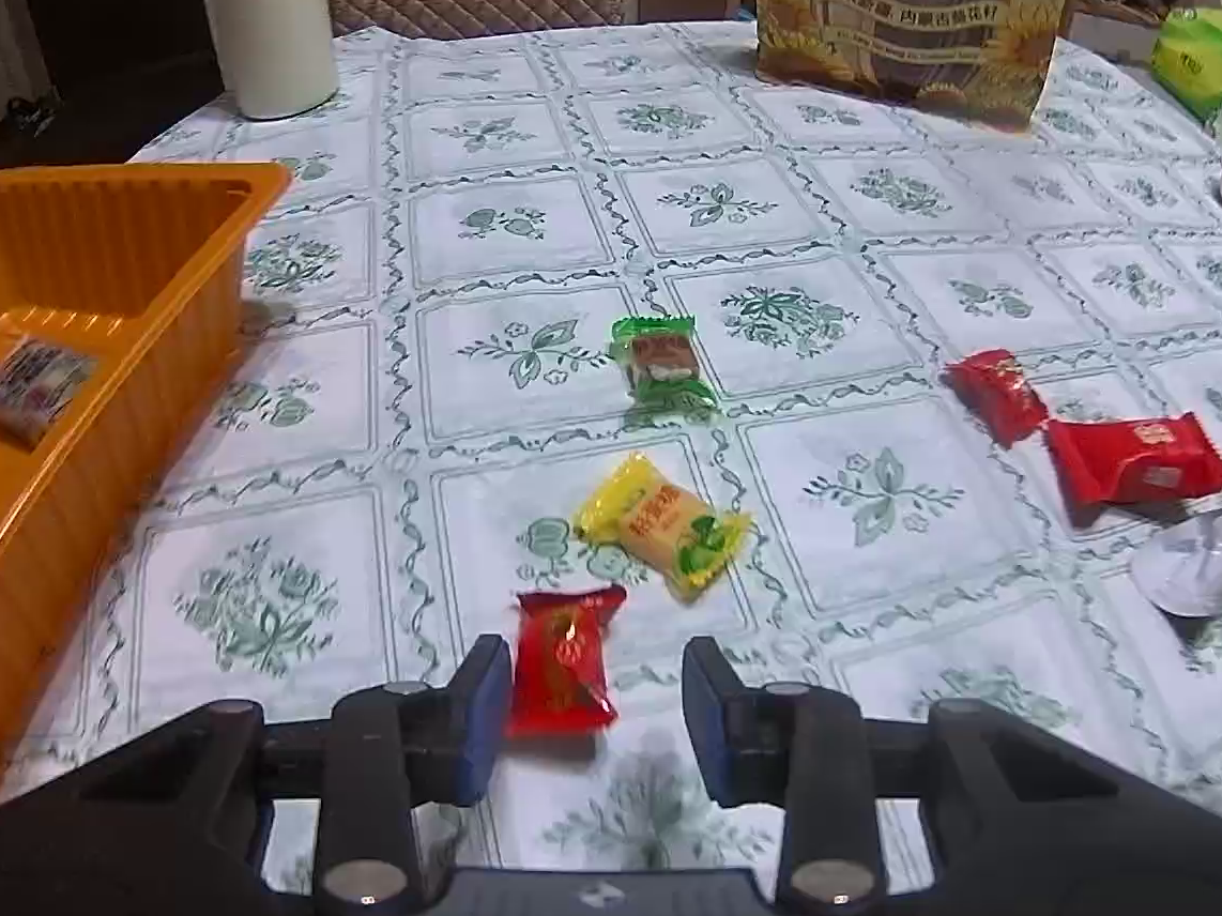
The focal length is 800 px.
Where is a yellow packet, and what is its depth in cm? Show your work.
Position in the image: (662, 524)
Opposite edges: (597, 487), (728, 566)
Apparent span = sqrt((728 - 597)**2 + (566 - 487)**2) = 153 px
Physical span ~ 4.6 cm
Distance = focal length * physical span / apparent span = 800 * 4.6 / 153 = 24.1 cm
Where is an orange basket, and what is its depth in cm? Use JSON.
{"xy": [119, 412], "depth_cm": 20.9}
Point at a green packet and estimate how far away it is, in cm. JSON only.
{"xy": [662, 359], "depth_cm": 26.9}
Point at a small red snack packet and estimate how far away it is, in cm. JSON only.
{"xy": [562, 658], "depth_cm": 18.9}
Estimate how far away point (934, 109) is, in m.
0.440
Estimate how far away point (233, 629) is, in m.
0.214
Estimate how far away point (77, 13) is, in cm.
208.7
